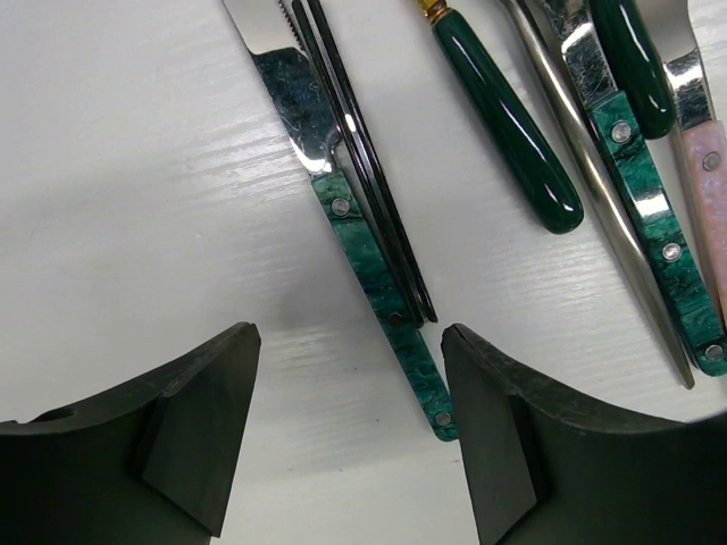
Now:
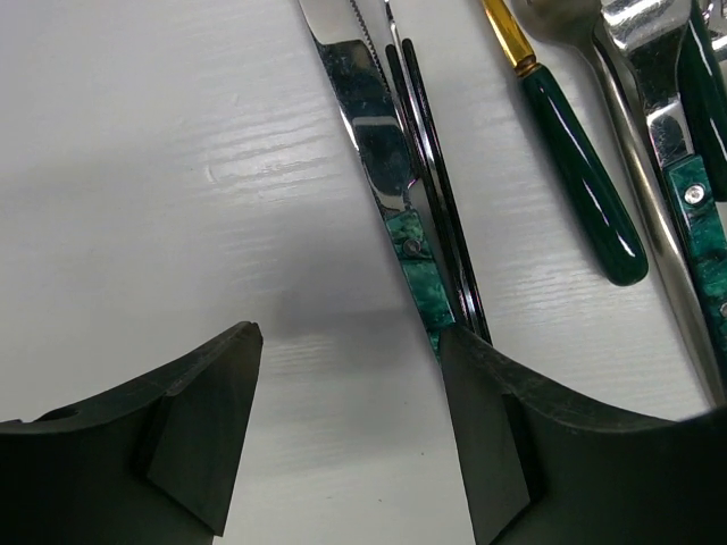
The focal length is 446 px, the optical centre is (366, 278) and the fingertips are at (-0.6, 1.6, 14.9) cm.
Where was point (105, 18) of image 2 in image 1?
out of view
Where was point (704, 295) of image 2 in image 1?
[644, 238]
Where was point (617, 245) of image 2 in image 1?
[551, 194]
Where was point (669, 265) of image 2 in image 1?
[606, 209]
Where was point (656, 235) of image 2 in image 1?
[589, 180]
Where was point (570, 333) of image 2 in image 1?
[515, 287]
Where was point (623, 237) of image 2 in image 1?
[555, 185]
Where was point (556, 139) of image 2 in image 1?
[472, 82]
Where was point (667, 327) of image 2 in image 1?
[613, 274]
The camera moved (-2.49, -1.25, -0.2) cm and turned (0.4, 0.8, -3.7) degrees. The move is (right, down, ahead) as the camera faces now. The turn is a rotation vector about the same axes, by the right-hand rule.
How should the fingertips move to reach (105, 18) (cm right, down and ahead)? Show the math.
In image 1: out of view, so can't triangulate
Depth by eye ≈ 14.1 cm
Right of the camera ≈ -8.4 cm
Down from the camera ≈ -8.3 cm
From the fingertips = (right, down, depth) − fingertips = (-8.4, -8.3, 14.1) − (-0.6, 1.6, 14.9) = (-7.8, -9.9, -0.8) cm
Would closing now pinch that exact spot? no
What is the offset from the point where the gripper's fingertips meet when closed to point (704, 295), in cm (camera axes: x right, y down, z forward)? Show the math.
In image 1: (644, 238)
Lens distortion: small
Without the rotation = (644, 238) rotated by (-0.4, -0.8, 3.7) degrees = (637, 259)
Disparity in x = 637 − 704 = -67 px
Pixels from centre = 637 − 366 = 271 px
Depth = (focal length × move right − pixels from centre × move ahead) ÷ disparity = (446 × (-2.49) − 271 × (-0.2)) ÷ (-67) = (-1110.54 − (-54.2)) ÷ (-67) = -1056.34 ÷ (-67) = 15.8 cm
Right of the camera ≈ 12.2 cm
Down from the camera ≈ 0.6 cm
From the fingertips = (right, down, depth) − fingertips = (12.2, 0.6, 15.8) − (-0.6, 1.6, 14.9) = (12.8, -1.0, 0.9) cm
Would closing now pinch that exact spot? no
